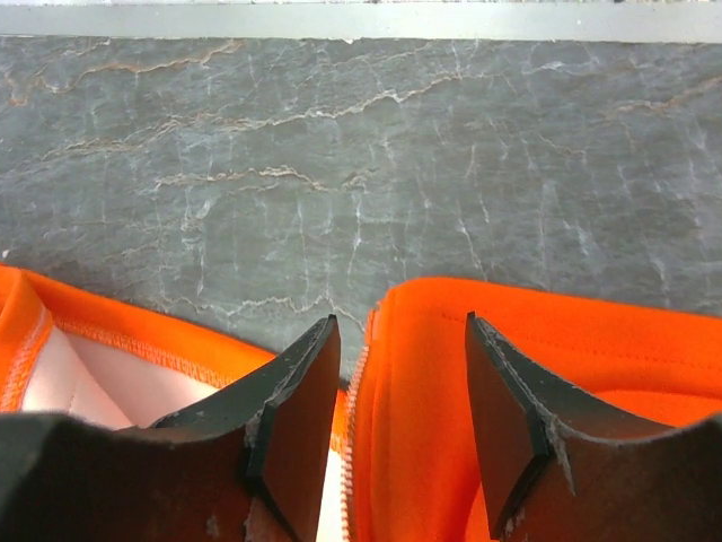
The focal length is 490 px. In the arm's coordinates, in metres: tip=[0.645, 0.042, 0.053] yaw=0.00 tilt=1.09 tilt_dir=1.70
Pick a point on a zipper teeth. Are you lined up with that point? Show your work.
Zipper teeth: pixel (364, 352)
Where the gripper would land if it went straight down: (415, 331)
Error right in the image: about -0.017 m
Error up in the image: about -0.008 m
Image right, in the arm's axes = (cos(yaw), sin(yaw)) = (cos(0.00), sin(0.00)) = (1.000, 0.000)
Image up, in the arm's axes = (-sin(yaw), cos(yaw)) = (0.000, 1.000)
Move = error right * image right + error up * image up = -0.017 * (1.000, 0.000) + (-0.008) * (0.000, 1.000) = (-0.017, -0.008) m
New position = tip + move = (0.645, 0.042) + (-0.017, -0.008) = (0.628, 0.034) m
Length of the move = sqrt((-0.017)^2 + (-0.008)^2) = 0.019 m
Lined up (within 0.02 m)? 0.019 < 0.02, so yes
